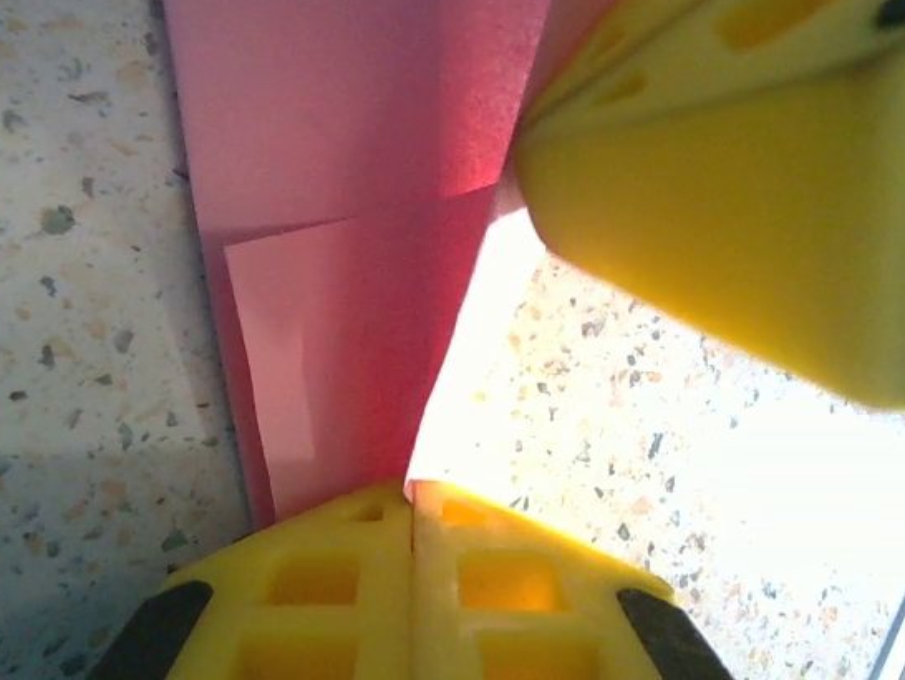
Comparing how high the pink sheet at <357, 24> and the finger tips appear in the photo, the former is higher.
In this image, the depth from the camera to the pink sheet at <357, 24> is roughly 4 inches.
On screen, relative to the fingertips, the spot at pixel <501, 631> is lower.
